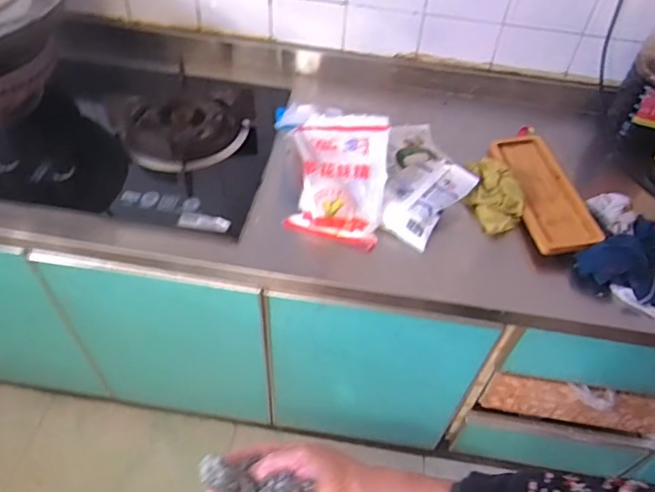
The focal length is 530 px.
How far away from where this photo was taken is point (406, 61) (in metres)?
1.145

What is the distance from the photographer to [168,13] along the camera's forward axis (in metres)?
1.142

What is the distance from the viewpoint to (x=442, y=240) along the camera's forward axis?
903 millimetres

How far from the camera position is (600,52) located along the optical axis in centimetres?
101.1

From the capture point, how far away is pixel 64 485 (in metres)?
1.303

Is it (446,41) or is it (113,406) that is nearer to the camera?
(446,41)

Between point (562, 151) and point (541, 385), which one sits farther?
point (562, 151)

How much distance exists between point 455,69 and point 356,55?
216mm

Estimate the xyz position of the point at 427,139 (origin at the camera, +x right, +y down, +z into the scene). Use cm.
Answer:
(18.5, -19.7, 96.8)

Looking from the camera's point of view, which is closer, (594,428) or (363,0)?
(363,0)

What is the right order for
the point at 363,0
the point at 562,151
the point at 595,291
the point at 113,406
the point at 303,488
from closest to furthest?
the point at 303,488 < the point at 595,291 < the point at 363,0 < the point at 562,151 < the point at 113,406

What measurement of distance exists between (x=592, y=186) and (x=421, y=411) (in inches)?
26.50

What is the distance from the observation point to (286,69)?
54.31 inches

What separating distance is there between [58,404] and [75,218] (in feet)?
2.566

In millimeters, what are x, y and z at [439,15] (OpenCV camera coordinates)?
(224, -462, 1052)

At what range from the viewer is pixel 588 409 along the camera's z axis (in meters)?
1.107

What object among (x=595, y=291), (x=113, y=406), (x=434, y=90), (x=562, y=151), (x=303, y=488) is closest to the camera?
(x=303, y=488)

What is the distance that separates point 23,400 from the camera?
4.763 ft

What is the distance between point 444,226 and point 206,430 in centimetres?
90.5

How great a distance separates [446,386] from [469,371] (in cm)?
9.7

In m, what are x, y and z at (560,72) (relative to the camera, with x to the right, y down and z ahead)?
(0.504, -0.375, 1.132)

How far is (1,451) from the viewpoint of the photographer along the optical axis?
1355mm

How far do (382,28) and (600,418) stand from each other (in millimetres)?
947
